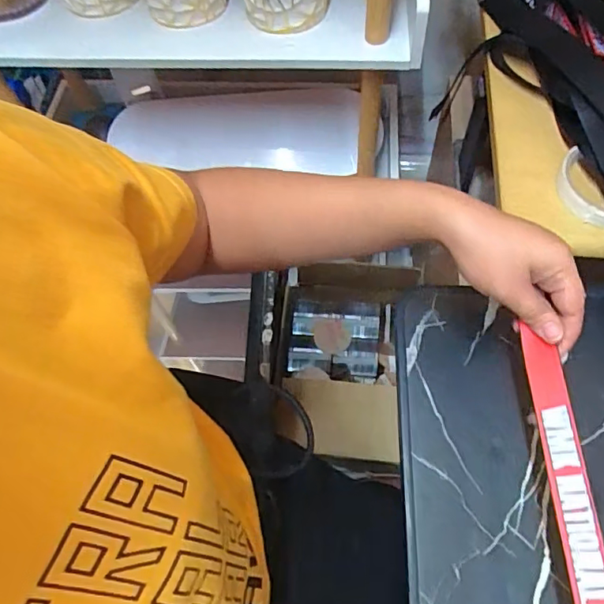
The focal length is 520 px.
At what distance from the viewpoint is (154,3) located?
0.599 metres

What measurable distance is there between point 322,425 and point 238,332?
330mm

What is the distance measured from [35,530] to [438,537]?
11.02 inches

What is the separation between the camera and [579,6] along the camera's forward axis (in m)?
0.542

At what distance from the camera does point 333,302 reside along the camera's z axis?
1078 mm

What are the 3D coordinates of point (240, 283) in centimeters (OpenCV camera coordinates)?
(-12.1, -4.0, 104.9)

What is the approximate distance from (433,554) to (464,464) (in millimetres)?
65

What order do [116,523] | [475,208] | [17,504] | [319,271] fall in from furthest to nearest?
[319,271]
[475,208]
[116,523]
[17,504]

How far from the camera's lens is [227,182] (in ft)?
1.297

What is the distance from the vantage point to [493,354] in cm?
43.3

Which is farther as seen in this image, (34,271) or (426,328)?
(426,328)

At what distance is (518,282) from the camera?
343mm

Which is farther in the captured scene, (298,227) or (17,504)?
(298,227)

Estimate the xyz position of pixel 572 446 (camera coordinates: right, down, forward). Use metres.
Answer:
(0.173, 0.091, 0.332)

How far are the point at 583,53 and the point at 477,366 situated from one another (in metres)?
0.317

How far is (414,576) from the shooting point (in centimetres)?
37.8

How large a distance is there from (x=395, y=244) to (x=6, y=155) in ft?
0.825

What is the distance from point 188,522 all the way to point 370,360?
0.800 meters

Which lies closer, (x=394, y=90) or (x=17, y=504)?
(x=17, y=504)

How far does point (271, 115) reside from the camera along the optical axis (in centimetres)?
83.5

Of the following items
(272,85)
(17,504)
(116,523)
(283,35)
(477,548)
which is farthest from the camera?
(272,85)

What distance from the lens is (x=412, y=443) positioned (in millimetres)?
412

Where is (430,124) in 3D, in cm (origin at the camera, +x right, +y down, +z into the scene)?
(26.7, -36.9, 102.8)
